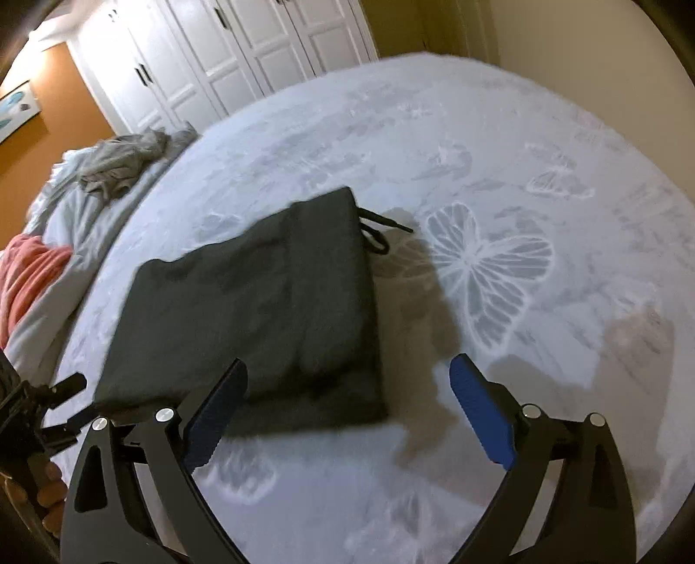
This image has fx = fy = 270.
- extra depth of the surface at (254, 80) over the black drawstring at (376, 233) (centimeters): 123.5
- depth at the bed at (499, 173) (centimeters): 21.1
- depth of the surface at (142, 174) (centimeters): 85.9
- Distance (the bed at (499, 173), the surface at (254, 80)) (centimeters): 200.9
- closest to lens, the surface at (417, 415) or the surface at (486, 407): surface at (486, 407)
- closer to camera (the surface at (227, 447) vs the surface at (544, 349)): surface at (544, 349)
